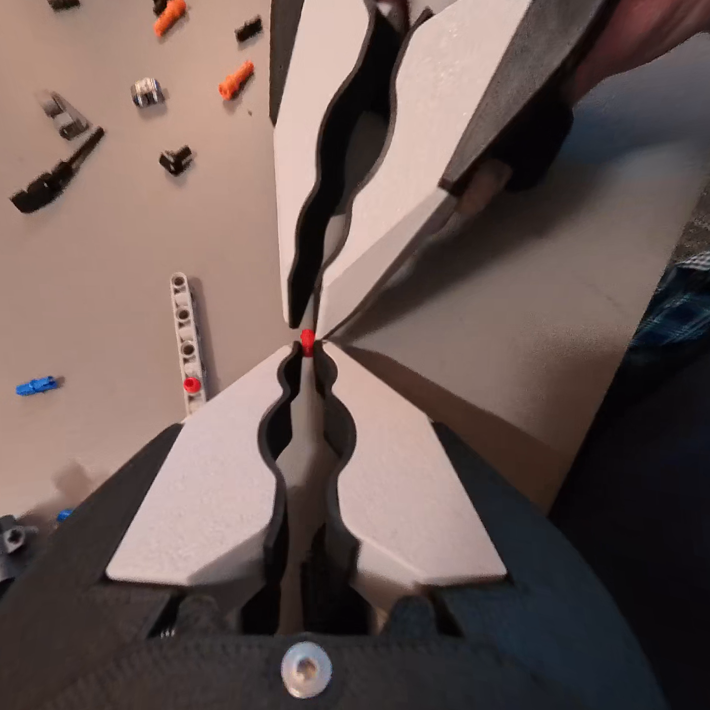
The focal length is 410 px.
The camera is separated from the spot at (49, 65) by 22.1 cm.
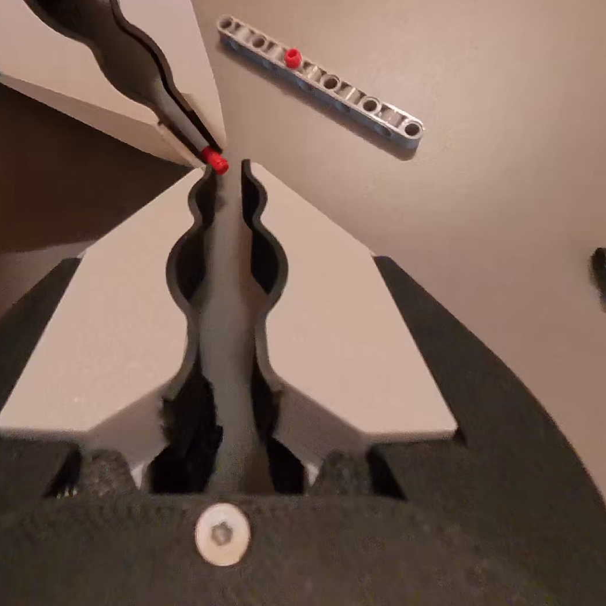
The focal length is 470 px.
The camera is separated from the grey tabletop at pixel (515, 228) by 15.5 cm.
